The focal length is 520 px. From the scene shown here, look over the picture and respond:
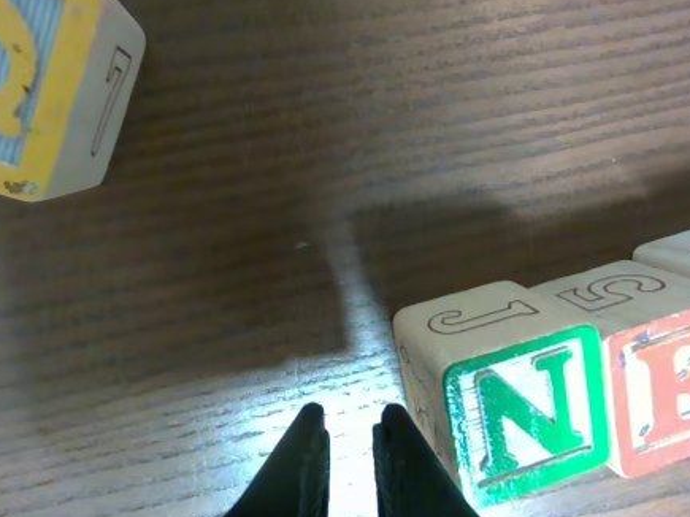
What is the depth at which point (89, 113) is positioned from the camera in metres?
0.074

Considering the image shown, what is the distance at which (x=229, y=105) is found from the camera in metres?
0.098

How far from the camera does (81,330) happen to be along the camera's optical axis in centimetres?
10.1

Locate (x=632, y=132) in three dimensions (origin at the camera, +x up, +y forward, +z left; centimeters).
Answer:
(2.8, 11.5, -6.5)

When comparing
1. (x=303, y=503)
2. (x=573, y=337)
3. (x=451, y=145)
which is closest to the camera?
(x=303, y=503)

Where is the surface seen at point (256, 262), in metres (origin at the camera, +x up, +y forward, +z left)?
(-0.001, 0.105, 0.018)

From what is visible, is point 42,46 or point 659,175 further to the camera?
point 659,175

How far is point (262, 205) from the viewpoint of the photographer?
10.3 centimetres

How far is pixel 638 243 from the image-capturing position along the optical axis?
121mm

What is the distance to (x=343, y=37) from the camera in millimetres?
99

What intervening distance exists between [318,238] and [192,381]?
3.9cm

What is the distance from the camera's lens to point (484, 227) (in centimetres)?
11.3

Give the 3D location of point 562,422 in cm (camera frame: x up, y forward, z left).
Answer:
(-2.7, 8.5, -3.6)

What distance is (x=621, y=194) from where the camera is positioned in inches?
4.62

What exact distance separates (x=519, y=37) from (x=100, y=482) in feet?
0.418

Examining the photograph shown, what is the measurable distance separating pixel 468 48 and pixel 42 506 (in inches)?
5.08

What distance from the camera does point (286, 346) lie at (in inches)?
4.31

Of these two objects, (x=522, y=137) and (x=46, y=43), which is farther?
(x=522, y=137)

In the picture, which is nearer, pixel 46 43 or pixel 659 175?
pixel 46 43

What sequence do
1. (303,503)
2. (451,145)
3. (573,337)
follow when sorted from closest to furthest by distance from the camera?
(303,503)
(573,337)
(451,145)

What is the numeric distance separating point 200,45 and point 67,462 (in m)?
0.087

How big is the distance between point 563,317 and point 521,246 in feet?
0.097
